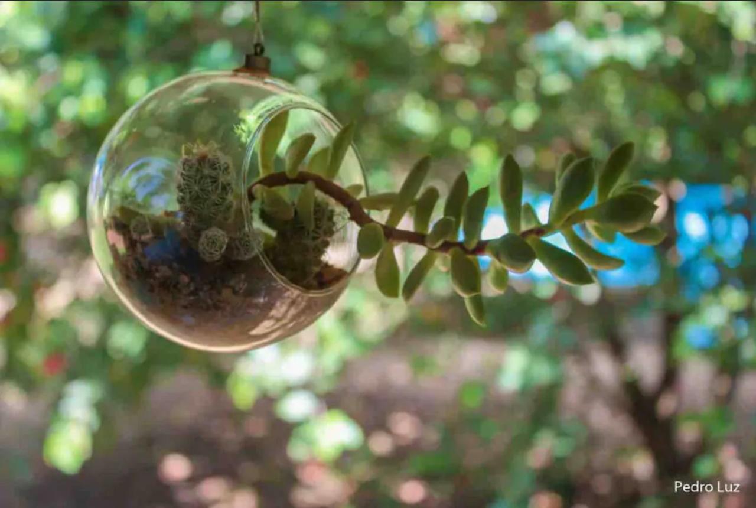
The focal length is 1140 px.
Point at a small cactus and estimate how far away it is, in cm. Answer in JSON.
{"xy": [205, 188], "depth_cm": 47.1}
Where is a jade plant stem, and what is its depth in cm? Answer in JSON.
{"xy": [392, 231], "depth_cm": 49.7}
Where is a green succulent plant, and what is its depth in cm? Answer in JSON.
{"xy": [455, 215], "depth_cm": 49.7}
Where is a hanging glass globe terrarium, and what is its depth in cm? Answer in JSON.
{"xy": [215, 216], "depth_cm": 47.0}
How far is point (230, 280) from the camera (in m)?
0.480
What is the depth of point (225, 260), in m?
0.475
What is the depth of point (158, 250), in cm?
48.0
